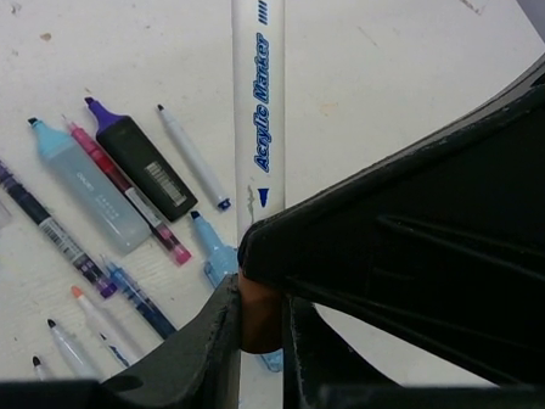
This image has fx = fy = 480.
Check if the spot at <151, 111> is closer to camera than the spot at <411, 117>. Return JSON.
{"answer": true}
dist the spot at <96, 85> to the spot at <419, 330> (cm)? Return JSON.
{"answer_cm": 29.5}
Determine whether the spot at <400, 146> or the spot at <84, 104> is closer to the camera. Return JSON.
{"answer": "spot at <84, 104>"}
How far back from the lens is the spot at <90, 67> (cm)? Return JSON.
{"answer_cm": 33.5}
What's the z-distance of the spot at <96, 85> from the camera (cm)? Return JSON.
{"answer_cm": 33.2}
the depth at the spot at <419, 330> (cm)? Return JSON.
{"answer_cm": 10.4}
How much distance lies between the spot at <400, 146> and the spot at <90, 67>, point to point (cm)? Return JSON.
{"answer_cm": 25.7}
